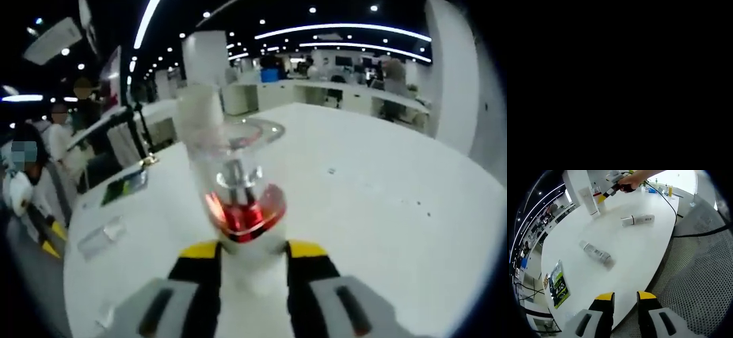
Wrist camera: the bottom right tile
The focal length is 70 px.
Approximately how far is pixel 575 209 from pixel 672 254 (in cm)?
118.3

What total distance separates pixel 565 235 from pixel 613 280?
39.2cm

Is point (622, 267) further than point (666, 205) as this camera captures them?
No

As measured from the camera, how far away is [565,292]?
5.88 inches

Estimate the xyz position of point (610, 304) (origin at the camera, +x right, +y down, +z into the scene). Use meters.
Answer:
(-0.016, 0.055, 0.075)

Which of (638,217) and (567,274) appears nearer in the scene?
(567,274)

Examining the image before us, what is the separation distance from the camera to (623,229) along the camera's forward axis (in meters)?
0.233

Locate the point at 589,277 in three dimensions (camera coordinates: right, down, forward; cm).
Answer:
(-8.6, 4.8, 16.6)

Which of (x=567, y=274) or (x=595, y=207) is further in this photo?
(x=595, y=207)

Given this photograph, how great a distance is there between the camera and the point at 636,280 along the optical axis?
0.148m

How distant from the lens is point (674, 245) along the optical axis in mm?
183

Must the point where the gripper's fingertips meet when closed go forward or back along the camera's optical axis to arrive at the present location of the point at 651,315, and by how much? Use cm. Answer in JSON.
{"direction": "back", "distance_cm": 7.3}

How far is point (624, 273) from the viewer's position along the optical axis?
16.0cm

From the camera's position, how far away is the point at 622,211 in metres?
0.312

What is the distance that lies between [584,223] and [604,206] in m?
0.141

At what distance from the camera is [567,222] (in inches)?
17.18

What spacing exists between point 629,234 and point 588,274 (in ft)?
0.536

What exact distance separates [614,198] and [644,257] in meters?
0.665

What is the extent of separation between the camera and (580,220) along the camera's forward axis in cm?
36.1

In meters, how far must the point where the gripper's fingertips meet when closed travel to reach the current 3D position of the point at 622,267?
0.052

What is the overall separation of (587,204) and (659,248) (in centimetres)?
35.0

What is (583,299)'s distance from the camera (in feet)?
0.455

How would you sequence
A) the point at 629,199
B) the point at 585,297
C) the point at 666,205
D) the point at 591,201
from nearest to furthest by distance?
the point at 585,297 < the point at 591,201 < the point at 666,205 < the point at 629,199

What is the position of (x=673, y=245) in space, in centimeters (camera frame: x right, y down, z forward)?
(14.7, -4.0, 18.4)

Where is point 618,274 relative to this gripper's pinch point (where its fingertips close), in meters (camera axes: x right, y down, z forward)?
(-0.010, -0.014, 0.036)

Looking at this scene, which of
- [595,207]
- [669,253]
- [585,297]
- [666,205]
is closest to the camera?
[585,297]

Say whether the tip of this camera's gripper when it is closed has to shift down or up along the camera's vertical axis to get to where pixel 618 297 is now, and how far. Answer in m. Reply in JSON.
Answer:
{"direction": "down", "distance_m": 0.029}
